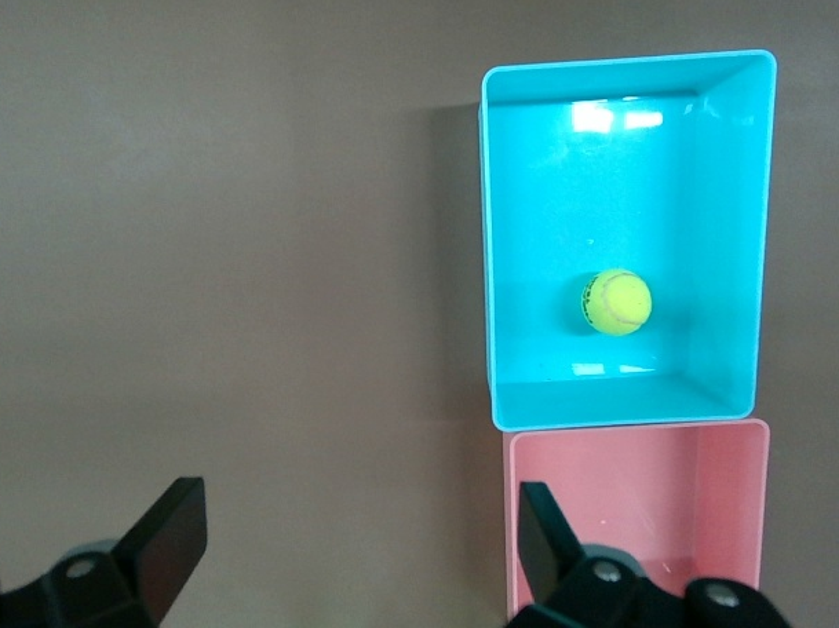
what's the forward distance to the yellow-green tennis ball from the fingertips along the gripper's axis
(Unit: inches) approximately 13.7 inches
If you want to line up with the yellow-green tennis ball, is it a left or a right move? right
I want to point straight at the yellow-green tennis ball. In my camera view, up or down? up
